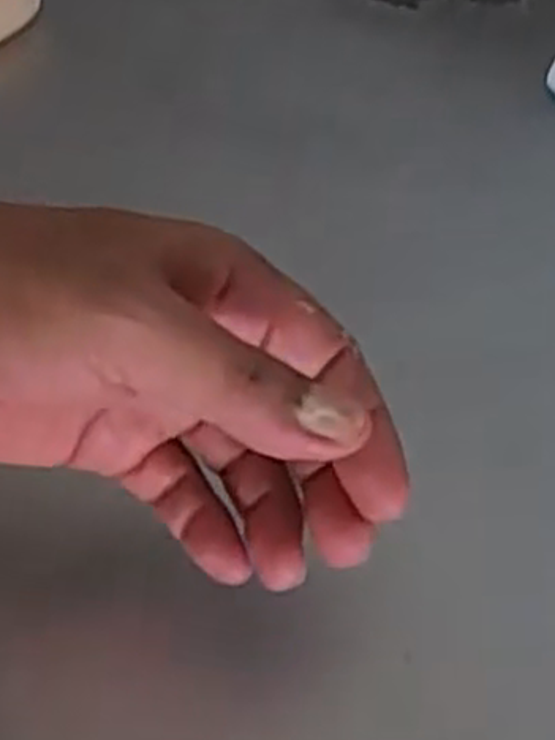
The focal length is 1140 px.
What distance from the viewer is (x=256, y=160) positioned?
0.498 m

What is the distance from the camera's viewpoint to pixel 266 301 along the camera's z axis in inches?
12.07

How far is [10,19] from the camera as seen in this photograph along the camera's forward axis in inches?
19.89

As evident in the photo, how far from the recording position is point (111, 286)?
10.47 inches

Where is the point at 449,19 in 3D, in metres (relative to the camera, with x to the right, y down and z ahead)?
(0.085, -0.172, 0.546)

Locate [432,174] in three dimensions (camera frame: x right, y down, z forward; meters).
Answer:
(0.069, -0.086, 0.497)

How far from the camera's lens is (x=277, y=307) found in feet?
1.009

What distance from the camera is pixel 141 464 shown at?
1.118 ft

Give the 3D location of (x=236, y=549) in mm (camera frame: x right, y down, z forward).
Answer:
(-12, 51, 333)

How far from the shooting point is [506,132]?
504 millimetres

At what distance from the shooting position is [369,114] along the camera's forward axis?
1.664 ft

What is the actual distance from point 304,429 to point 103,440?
0.277 ft

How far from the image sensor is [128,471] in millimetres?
342

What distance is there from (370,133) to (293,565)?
244 mm

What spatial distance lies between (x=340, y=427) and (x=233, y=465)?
0.077 meters

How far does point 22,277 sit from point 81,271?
14mm
